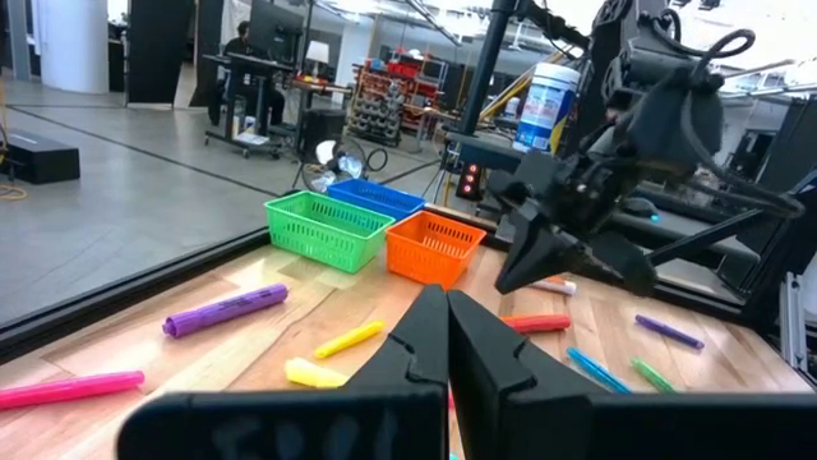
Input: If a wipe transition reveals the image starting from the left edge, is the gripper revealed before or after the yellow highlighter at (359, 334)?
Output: after
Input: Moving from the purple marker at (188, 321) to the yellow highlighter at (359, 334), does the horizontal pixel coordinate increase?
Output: yes
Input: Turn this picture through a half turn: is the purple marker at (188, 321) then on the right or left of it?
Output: right
